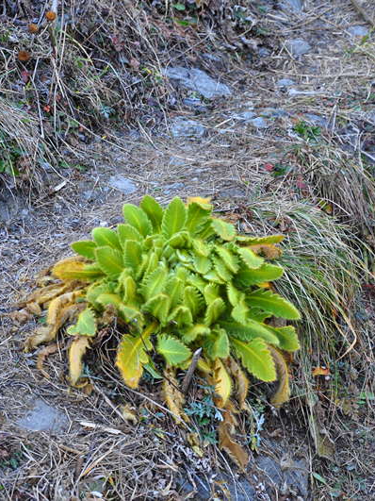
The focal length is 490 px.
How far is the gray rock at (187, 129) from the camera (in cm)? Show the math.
Opposite edges: (169, 127), (205, 128)
True size ≈ 29.2 cm
Size in pixels = √((205 - 169)² + (128 - 127)²) = 36 px
Depth = focal length · true size / size in pixels = 490 · 29.2 / 36 = 397.4 cm
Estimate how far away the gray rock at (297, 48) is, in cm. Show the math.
Opposite edges: (285, 47), (311, 47)
True size ≈ 25.5 cm
Size in pixels = 311 - 285 = 26 px
Depth = focal length · true size / size in pixels = 490 · 25.5 / 26 = 480.6 cm
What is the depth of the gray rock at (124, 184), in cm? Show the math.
Opposite edges: (110, 177), (136, 190)
True size ≈ 19.9 cm
Size in pixels = √((136 - 110)² + (190 - 177)²) = 29 px
Depth = focal length · true size / size in pixels = 490 · 19.9 / 29 = 336.2 cm
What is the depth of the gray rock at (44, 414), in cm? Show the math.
Opposite edges: (16, 421), (67, 421)
True size ≈ 21.6 cm
Size in pixels = 67 - 16 = 51 px
Depth = focal length · true size / size in pixels = 490 · 21.6 / 51 = 207.5 cm
